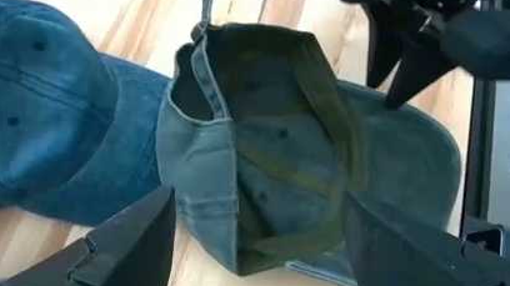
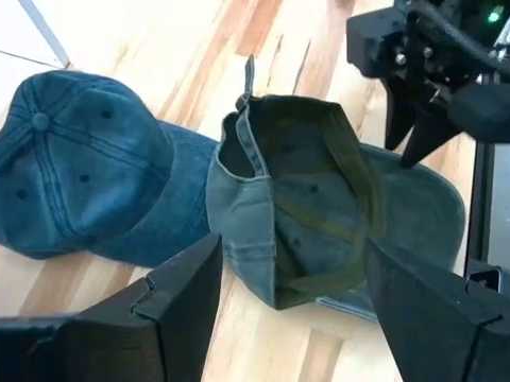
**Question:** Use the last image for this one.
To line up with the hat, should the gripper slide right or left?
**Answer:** left

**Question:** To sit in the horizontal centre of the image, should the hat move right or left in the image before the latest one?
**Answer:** right

